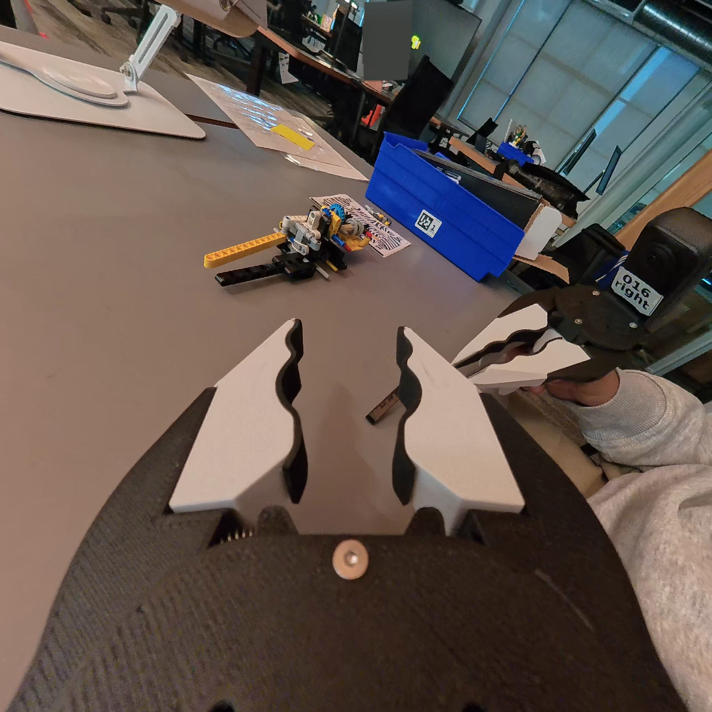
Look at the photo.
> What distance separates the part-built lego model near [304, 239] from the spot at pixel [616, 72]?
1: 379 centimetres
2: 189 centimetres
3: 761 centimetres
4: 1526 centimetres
3
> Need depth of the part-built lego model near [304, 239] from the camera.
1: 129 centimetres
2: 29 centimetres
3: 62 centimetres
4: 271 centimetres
2
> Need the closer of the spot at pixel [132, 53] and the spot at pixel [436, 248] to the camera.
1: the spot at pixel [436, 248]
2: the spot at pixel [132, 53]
1
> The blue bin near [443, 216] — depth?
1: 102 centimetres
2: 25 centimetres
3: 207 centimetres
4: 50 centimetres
4
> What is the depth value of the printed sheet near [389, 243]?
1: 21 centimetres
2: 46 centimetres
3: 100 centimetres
2
